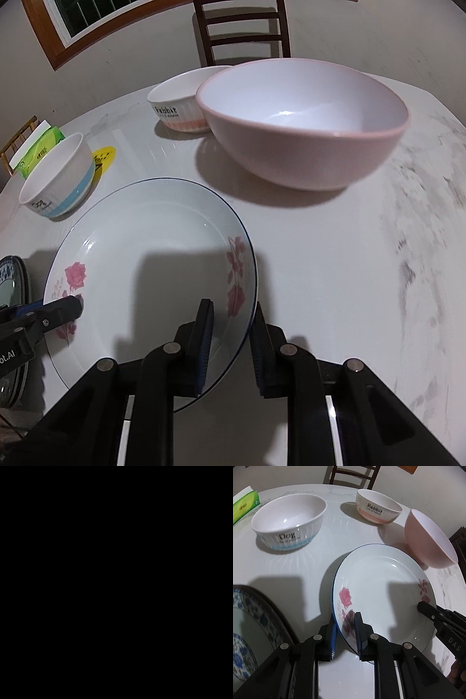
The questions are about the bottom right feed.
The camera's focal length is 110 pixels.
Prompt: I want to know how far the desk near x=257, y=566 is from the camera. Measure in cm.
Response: Around 12.7 centimetres.

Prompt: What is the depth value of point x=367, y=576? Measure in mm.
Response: Around 156 millimetres.

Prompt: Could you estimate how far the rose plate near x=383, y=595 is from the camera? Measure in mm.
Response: Around 154 millimetres.

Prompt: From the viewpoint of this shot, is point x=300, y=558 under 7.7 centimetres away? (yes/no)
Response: No.

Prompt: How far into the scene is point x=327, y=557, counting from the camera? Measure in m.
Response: Around 0.162 metres.

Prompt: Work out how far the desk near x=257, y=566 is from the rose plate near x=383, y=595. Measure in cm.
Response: Around 19.9 centimetres.

